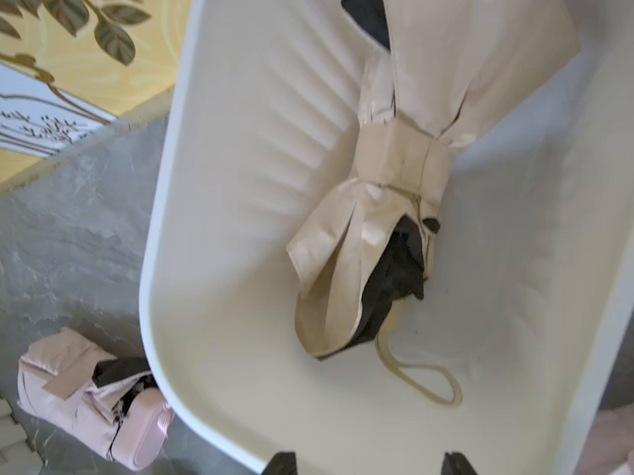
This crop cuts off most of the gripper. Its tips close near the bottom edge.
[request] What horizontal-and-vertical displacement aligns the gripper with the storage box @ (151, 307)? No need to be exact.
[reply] 90 millimetres left and 13 millimetres up
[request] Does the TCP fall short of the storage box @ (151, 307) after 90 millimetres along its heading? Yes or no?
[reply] no
